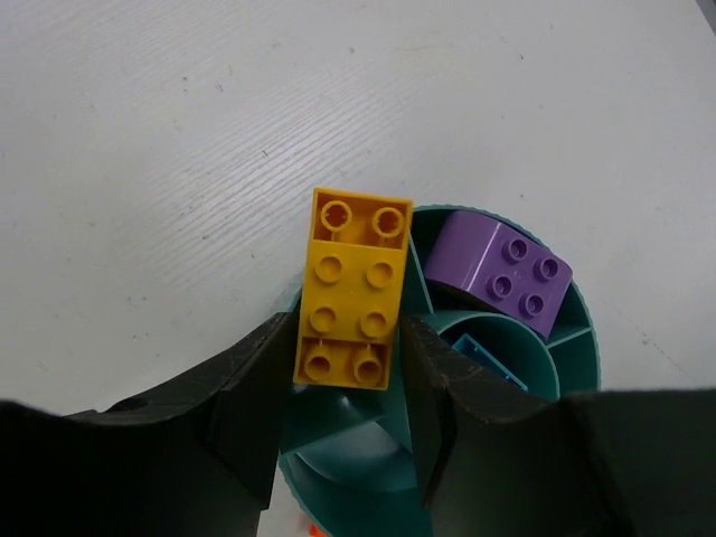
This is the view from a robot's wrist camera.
The yellow face brick @ (356, 254) width? (Unit: cm) Format: JSON
Answer:
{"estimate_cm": 3.0}
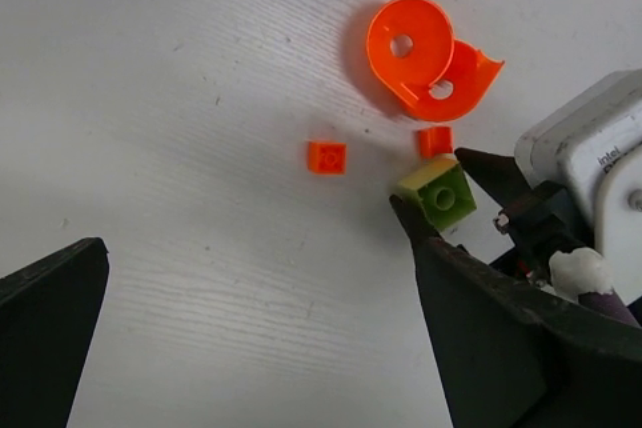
The orange disc @ (409, 39) width? (Unit: cm) Format: JSON
Answer:
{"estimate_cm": 4.6}
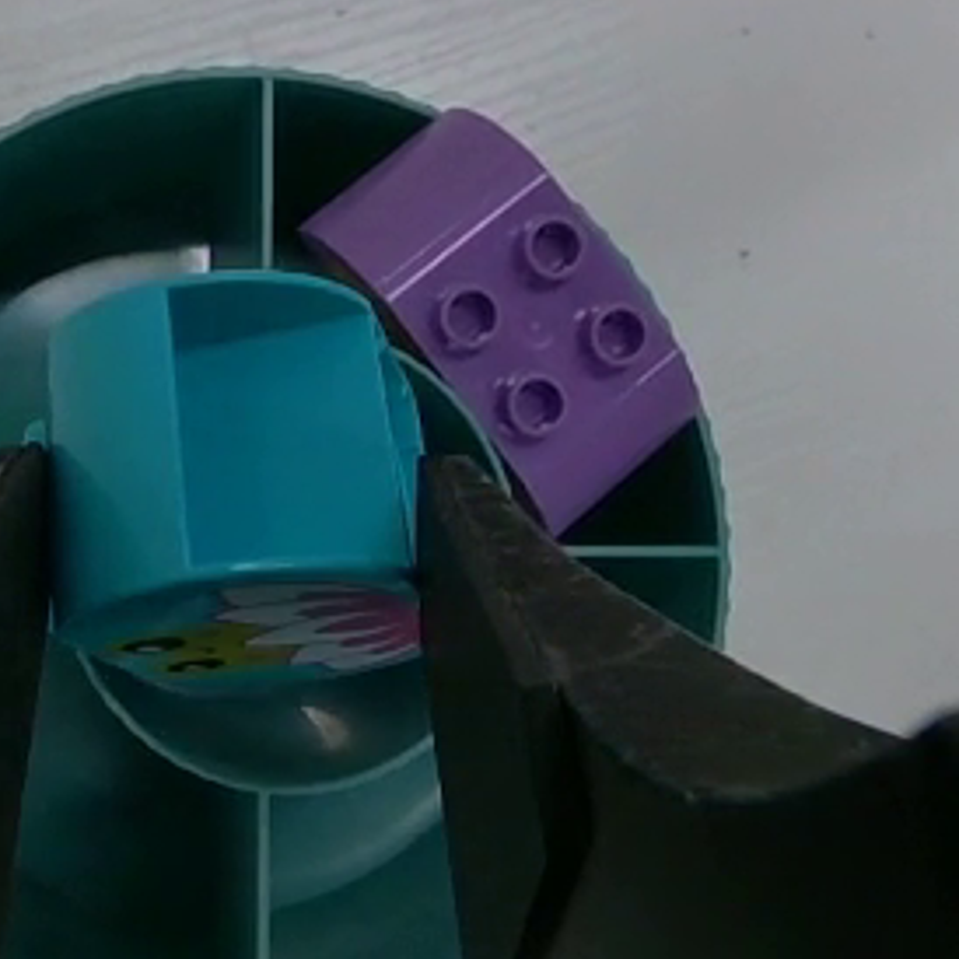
The purple brick @ (502, 281) width? (Unit: cm) Format: JSON
Answer:
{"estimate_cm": 3.2}
